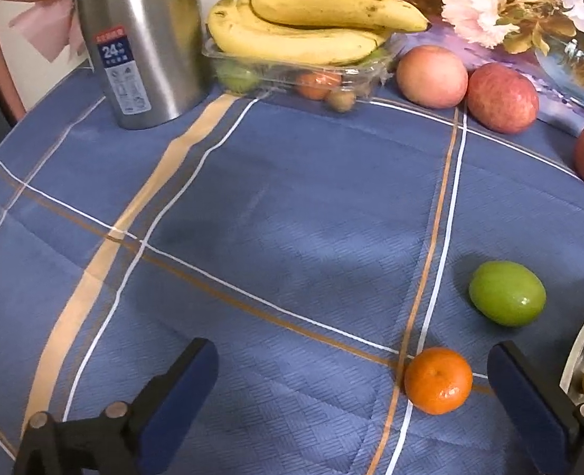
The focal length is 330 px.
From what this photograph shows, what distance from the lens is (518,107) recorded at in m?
0.228

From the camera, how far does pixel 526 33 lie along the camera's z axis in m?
0.224

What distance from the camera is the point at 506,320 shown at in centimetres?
15.4

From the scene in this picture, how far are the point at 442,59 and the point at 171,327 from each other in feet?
1.024

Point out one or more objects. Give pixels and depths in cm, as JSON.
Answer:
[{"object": "small round orange tangerine", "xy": [438, 380], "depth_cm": 13.4}, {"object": "blue plaid-cloth tabletop", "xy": [265, 244], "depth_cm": 21.3}, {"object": "oval green fruit", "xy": [507, 292], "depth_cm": 15.1}]

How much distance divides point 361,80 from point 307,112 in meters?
0.059

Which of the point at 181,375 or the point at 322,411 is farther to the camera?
the point at 322,411

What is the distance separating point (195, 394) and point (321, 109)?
26.5 cm

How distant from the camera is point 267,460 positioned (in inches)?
5.65

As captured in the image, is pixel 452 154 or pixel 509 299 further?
pixel 452 154

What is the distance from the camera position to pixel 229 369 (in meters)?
0.173

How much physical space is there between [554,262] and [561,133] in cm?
20.6

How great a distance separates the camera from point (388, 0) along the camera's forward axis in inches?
8.72

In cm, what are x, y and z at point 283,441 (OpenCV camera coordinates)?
(-0.9, 10.8, 14.9)

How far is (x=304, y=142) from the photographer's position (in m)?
0.263

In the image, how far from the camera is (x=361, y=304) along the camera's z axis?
0.187m

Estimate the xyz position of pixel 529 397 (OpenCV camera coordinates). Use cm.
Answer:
(6.3, 4.5, 6.3)

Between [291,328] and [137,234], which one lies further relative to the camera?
[137,234]
